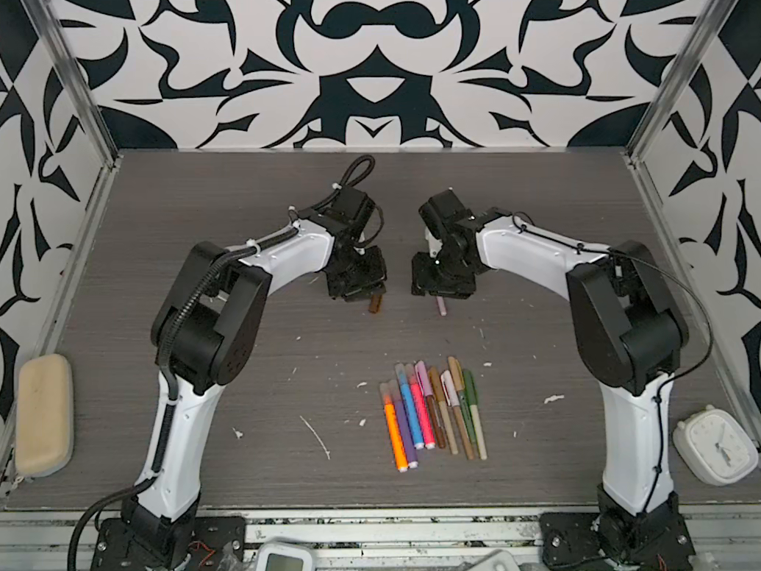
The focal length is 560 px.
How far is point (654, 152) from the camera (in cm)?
122.4
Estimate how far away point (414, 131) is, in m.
1.245
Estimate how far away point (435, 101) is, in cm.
118.1
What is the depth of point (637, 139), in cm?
123.5
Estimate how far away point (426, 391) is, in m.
0.881
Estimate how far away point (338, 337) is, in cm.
94.8
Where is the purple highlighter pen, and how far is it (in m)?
(406, 433), 0.840 m
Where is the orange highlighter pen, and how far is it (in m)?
(394, 433), 0.841 m
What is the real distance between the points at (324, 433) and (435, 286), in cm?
28.4
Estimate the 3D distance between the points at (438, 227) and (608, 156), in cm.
64.1
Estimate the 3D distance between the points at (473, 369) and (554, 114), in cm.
60.2
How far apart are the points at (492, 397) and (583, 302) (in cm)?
38.6
